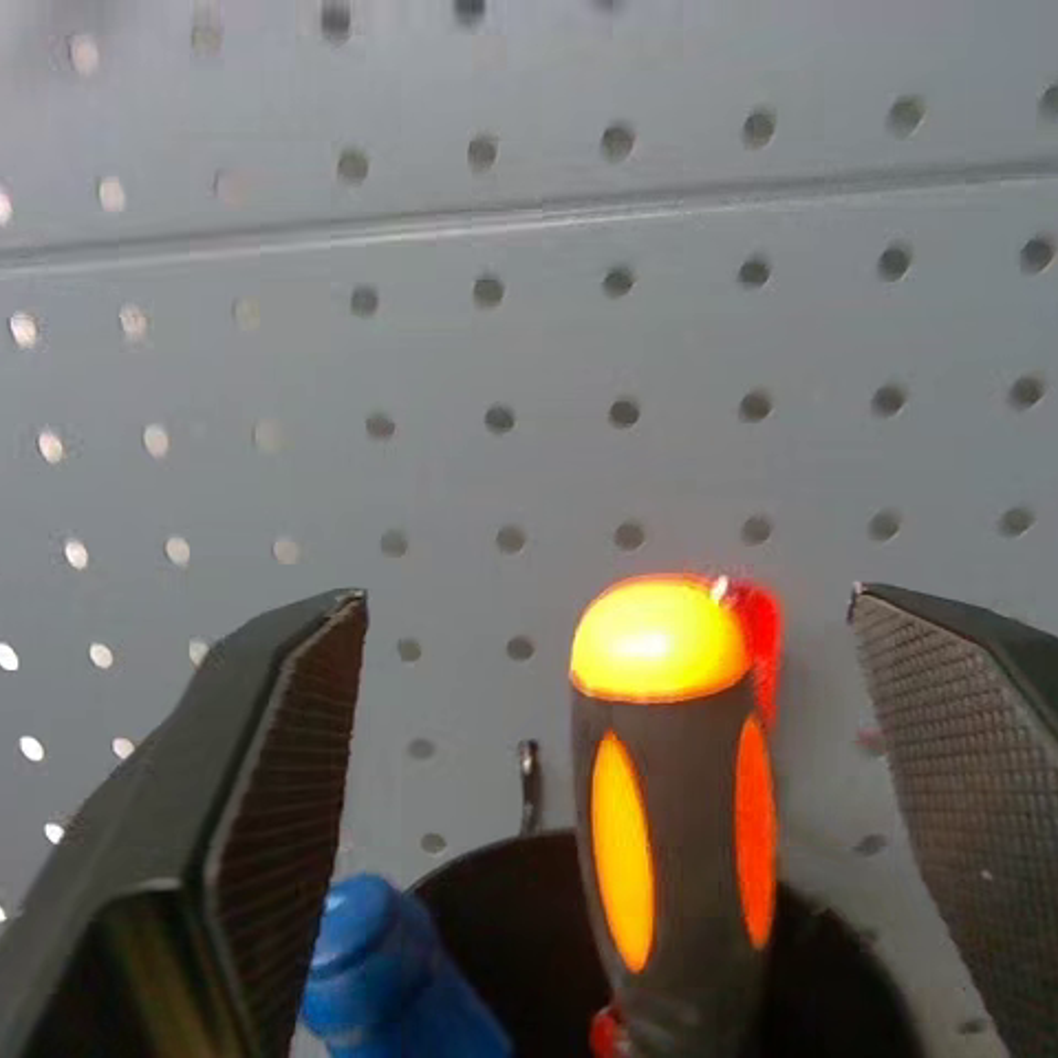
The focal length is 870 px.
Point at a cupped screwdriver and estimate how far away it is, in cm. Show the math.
Pixel: (668, 761)
Opposite edges: (576, 815), (774, 815)
Span in the image = 774 - 576 = 198 px
True span ≈ 2.7 cm
Depth = focal length * true span / span in the image = 870 * 2.7 / 198 = 11.9 cm
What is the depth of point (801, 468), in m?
0.170
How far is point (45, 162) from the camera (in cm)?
16.9
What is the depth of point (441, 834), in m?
0.206
